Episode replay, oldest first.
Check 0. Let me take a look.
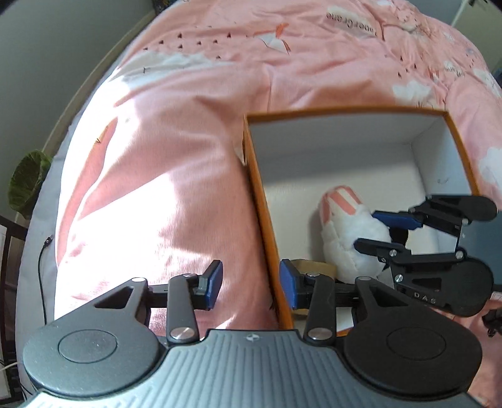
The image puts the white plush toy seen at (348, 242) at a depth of 230mm.
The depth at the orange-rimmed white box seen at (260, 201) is 217mm.
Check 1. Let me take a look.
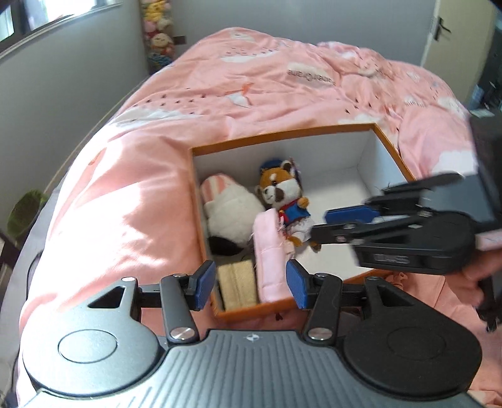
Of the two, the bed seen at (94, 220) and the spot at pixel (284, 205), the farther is the spot at pixel (284, 205).
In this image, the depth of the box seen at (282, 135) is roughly 321mm.
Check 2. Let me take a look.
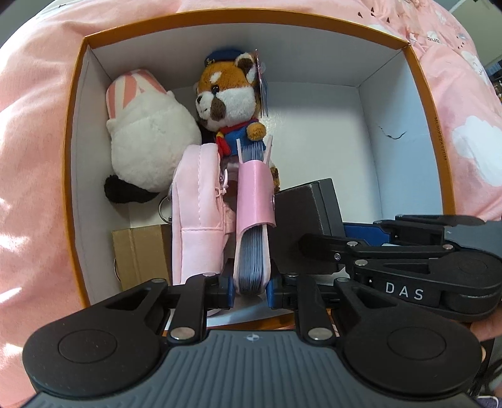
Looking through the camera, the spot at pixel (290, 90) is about 249mm away.
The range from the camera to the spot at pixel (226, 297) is 98mm.
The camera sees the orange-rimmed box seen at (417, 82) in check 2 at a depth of 163mm.
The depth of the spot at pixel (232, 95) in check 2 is 168mm.
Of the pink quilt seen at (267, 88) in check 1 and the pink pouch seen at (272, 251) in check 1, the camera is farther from the pink quilt.
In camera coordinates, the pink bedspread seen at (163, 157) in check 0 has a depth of 230mm.
